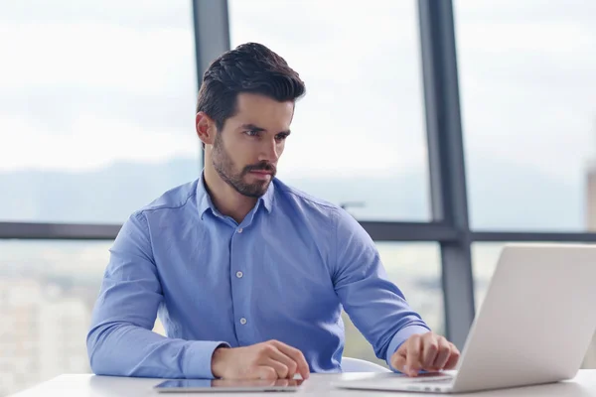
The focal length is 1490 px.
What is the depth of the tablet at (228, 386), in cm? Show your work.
Endpoints: (155, 385), (300, 385)
True span ~ 22.8 cm
Apparent span = 300 - 155 = 145 px
Distance = focal length * true span / apparent span = 1490 * 22.8 / 145 = 234.3 cm
